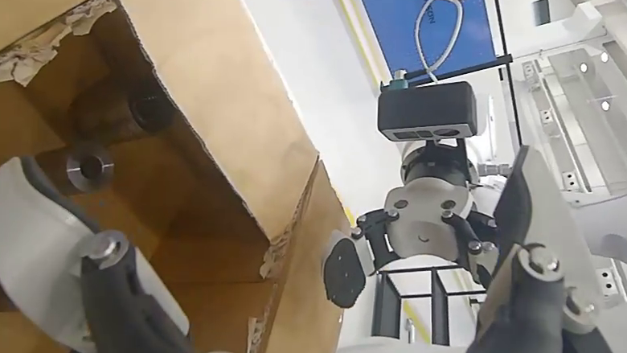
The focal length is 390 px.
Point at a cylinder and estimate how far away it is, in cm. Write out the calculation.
Location: (79, 169)
Edges: (70, 145), (82, 193)
Apparent size = sqrt((82 - 70)**2 + (193 - 145)**2) = 49 px
Real size ~ 3.5 cm
Depth = focal length * real size / apparent size = 390 * 3.5 / 49 = 27.9 cm
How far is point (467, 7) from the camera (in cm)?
290.3
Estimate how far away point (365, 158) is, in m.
2.950
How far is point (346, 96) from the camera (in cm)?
283.9
